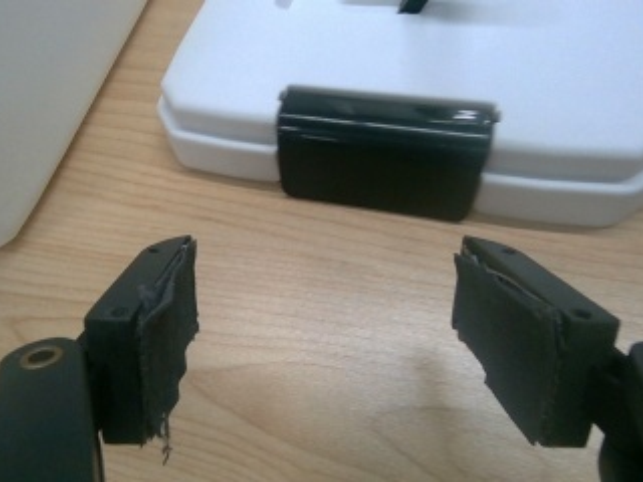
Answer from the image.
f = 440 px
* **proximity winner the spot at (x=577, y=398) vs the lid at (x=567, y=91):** The spot at (x=577, y=398)
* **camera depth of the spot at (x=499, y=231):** 15.4 centimeters
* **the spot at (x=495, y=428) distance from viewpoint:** 12.5 centimeters
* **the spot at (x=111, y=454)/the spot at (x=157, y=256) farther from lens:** The spot at (x=111, y=454)
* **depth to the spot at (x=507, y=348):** 8.2 centimeters
